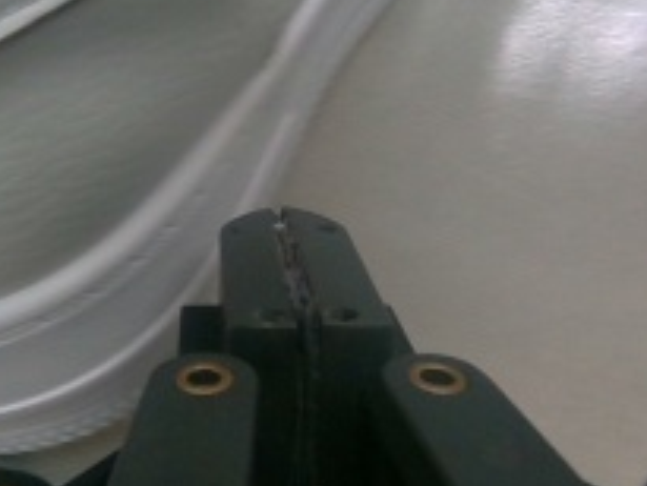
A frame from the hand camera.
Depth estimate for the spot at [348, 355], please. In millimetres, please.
78 millimetres
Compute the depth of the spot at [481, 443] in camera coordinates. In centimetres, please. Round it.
6 centimetres
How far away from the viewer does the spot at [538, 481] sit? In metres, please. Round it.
0.06 metres
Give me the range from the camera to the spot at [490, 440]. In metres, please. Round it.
0.06 metres
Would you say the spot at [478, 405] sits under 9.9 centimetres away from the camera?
yes
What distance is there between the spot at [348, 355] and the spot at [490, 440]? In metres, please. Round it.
0.02 metres
